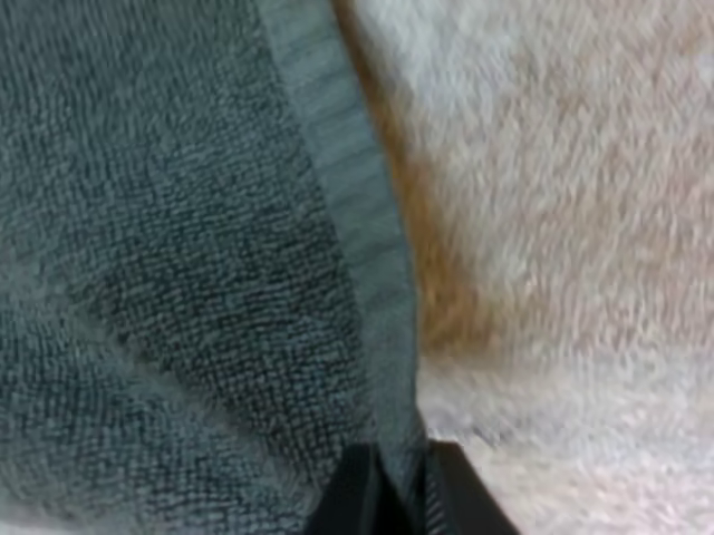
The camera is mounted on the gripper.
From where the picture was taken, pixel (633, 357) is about 17 cm away.
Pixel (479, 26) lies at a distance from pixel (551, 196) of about 4 cm.
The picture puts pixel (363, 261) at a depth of 14 cm.
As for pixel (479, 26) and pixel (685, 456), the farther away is pixel (685, 456).
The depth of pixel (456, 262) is 16 cm.
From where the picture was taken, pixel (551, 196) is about 16 cm away.
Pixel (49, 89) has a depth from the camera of 14 cm.
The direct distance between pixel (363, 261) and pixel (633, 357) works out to 7 cm.
